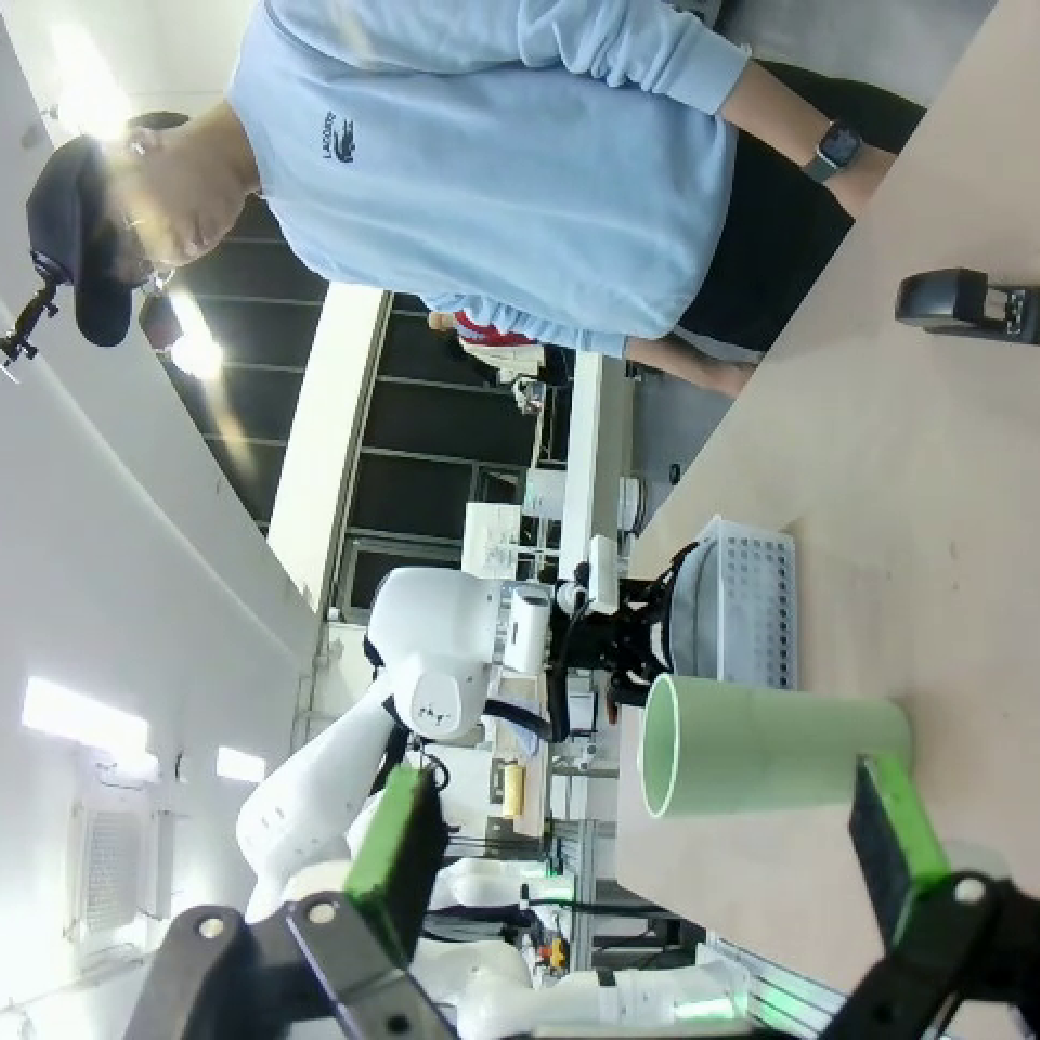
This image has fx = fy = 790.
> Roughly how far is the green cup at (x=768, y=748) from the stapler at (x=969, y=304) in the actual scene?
Approximately 26.6cm.
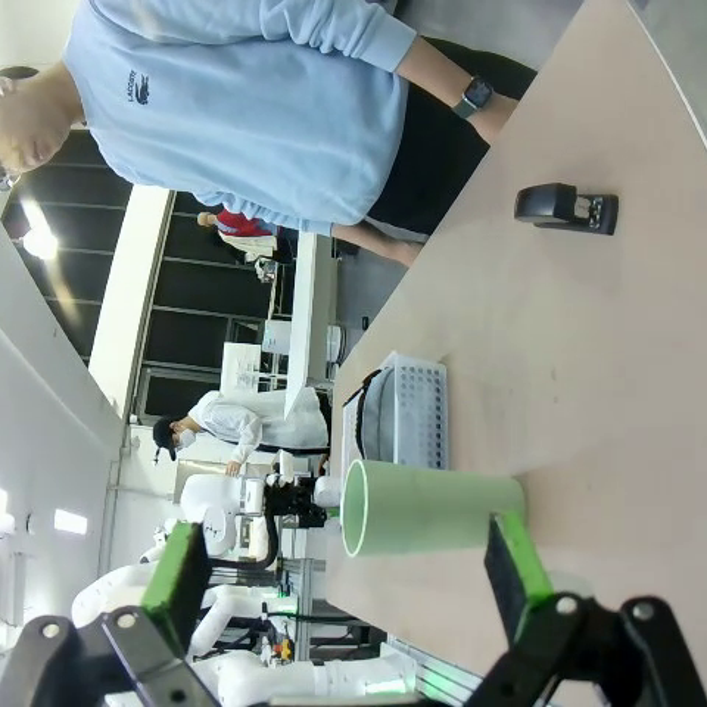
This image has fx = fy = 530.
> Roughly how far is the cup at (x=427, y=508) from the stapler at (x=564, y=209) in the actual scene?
Approximately 26.4cm.
